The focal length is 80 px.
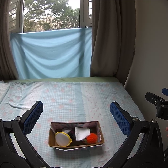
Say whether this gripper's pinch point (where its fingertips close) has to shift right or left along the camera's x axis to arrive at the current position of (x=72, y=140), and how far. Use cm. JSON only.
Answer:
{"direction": "left", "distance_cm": 4.8}

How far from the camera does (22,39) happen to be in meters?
0.75

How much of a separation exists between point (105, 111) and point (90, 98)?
0.20m

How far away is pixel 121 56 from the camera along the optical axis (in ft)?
3.00

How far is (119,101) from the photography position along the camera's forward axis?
2.393 feet

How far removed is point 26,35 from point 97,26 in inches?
37.73

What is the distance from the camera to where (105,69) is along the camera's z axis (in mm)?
1012

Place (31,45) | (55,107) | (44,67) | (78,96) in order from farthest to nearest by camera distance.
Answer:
(44,67) → (31,45) → (78,96) → (55,107)

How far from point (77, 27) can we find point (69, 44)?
0.867 ft

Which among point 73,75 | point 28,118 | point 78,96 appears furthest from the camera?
point 73,75

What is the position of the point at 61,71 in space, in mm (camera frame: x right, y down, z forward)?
(-349, -192, 1186)

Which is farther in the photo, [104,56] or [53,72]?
[53,72]

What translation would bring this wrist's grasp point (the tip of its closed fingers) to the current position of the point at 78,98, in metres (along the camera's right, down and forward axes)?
(-0.036, 0.113, 0.620)

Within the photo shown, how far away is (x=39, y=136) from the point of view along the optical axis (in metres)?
0.41

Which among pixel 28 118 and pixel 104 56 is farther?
pixel 104 56

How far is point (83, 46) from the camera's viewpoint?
1006 millimetres

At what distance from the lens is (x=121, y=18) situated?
0.62 metres

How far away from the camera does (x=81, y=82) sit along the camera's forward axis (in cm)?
93.1

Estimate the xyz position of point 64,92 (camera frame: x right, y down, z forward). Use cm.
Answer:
(-20.2, 9.0, 79.7)

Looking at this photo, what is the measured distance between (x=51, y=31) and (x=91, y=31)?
20.46 inches

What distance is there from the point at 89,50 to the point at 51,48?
1.774 feet

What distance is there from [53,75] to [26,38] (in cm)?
74.9

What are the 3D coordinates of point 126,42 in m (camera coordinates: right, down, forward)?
(0.543, -0.505, 0.794)

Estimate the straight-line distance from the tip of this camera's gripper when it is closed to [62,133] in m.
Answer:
0.39

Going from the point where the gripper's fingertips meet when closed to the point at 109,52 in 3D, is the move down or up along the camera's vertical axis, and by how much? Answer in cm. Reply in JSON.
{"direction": "up", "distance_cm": 39.6}

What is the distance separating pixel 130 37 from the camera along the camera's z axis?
73.5 centimetres

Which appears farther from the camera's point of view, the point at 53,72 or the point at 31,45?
the point at 53,72
